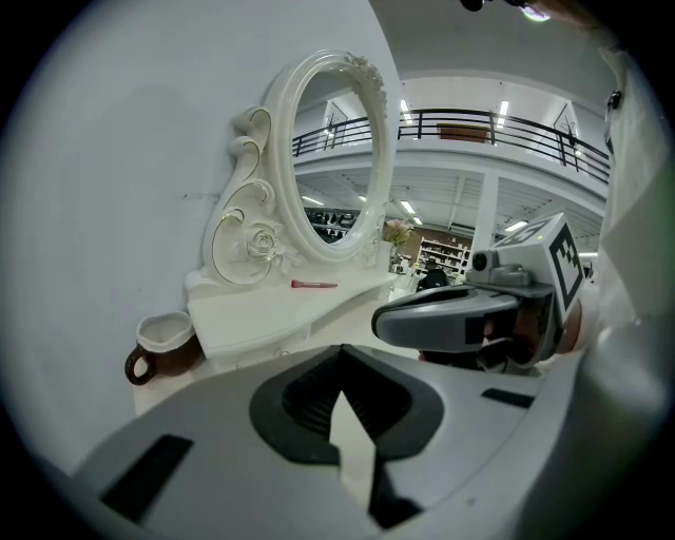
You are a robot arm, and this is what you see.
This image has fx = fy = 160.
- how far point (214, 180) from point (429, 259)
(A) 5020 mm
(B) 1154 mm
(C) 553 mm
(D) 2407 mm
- A
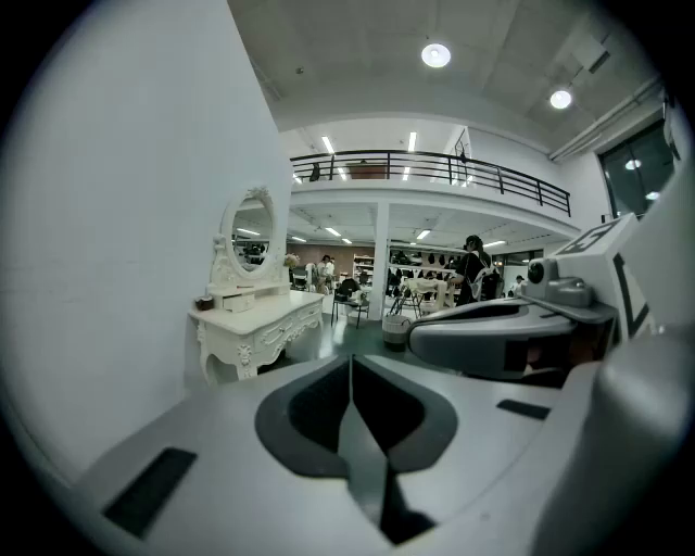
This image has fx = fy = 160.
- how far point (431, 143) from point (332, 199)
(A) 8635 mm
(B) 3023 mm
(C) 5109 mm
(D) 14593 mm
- B
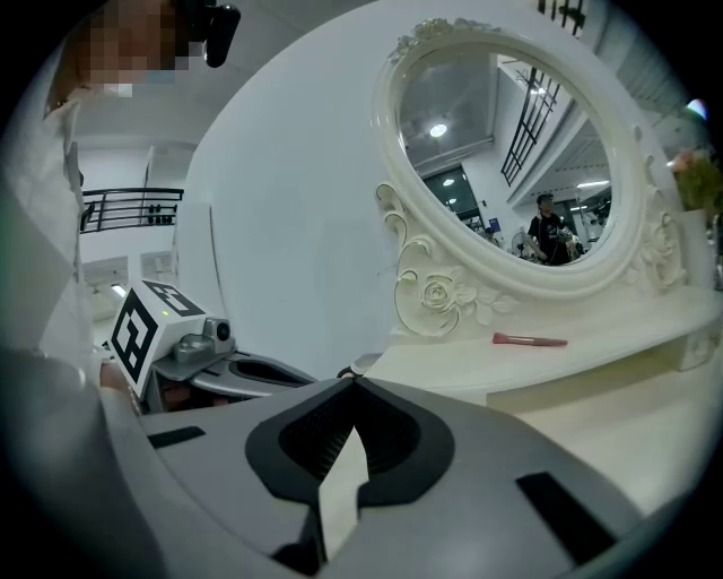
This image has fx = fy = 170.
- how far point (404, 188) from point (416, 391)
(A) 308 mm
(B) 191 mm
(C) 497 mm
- A
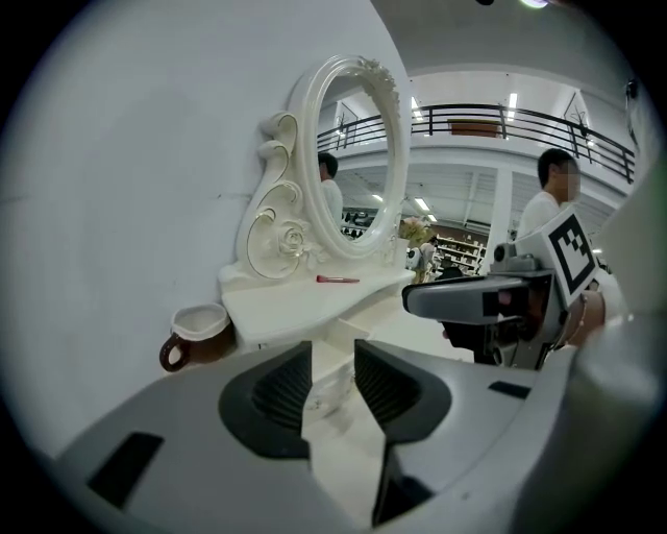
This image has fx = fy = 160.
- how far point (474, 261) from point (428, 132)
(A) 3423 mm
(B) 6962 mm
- A
